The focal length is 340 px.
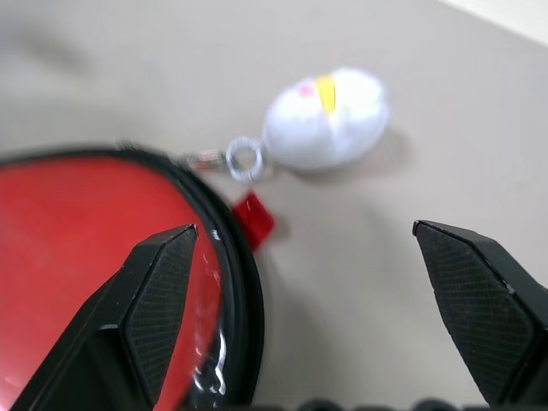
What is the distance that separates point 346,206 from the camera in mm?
171

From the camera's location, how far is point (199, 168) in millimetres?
182

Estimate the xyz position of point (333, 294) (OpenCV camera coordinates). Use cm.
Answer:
(2.7, 3.8, 14.5)

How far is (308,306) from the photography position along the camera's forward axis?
144 mm

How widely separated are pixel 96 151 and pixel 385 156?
0.155m

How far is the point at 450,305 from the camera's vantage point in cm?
8.4

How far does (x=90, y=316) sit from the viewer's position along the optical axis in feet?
0.199

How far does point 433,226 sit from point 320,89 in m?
0.096

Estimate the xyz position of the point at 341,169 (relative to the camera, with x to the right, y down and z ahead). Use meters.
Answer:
(0.039, -0.020, 0.185)

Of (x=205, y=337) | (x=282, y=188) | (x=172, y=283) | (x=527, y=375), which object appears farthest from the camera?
(x=282, y=188)

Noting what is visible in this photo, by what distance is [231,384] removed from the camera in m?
0.120

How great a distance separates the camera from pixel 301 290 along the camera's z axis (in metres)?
0.148

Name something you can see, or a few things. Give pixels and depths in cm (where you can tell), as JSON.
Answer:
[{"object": "charm", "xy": [330, 116], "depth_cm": 16.1}, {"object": "paddle", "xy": [86, 249]}]

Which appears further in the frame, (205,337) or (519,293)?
(205,337)

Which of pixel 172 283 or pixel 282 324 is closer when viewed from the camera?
pixel 172 283

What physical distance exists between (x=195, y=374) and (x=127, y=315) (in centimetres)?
7.4

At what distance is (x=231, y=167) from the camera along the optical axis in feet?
0.602

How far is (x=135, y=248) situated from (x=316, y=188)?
0.114 metres
